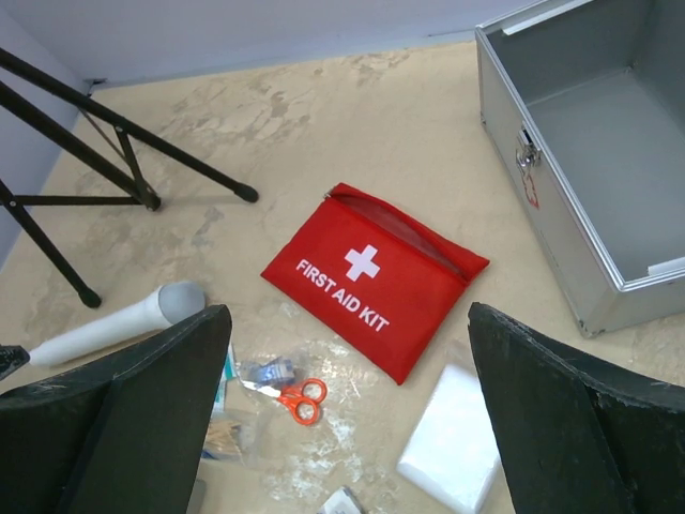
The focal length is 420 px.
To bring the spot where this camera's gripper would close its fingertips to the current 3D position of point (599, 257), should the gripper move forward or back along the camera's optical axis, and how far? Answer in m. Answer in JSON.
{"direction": "forward", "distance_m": 0.100}

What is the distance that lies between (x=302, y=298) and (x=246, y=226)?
0.448 ft

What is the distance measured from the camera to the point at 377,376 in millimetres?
382

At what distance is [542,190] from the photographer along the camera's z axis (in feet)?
1.05

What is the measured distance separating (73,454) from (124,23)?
752 millimetres

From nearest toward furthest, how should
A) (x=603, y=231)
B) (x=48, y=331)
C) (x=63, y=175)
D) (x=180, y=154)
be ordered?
(x=603, y=231) → (x=180, y=154) → (x=48, y=331) → (x=63, y=175)

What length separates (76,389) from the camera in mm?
73

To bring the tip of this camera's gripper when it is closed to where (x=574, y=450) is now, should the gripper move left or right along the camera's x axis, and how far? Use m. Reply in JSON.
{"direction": "right", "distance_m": 0.044}

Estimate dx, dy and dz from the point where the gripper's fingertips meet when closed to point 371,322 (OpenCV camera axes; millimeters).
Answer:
(20, 35, 227)

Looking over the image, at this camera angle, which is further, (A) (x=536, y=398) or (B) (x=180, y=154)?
(B) (x=180, y=154)

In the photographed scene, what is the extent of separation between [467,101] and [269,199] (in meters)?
0.25

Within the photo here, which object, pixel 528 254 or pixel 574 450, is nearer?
pixel 574 450

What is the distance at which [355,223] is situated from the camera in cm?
41.6

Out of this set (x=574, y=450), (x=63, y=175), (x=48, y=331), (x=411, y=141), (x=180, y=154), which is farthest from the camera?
(x=63, y=175)

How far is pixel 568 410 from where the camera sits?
81 mm

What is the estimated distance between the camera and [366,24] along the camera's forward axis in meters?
0.55

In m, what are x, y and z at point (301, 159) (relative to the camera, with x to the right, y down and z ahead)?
(-0.061, -0.128, 0.514)

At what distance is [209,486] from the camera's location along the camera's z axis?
15.33 inches

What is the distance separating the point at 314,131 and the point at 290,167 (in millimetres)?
57

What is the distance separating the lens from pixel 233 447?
394 millimetres

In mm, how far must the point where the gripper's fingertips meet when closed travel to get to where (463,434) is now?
222

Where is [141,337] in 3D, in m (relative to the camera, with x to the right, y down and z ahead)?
(-0.238, 0.084, 0.476)

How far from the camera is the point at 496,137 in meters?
0.42

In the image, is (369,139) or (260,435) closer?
(260,435)

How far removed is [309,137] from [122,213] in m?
0.28

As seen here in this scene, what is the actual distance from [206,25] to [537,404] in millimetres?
682

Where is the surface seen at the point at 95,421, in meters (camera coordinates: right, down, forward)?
(-0.045, 0.027, 0.073)
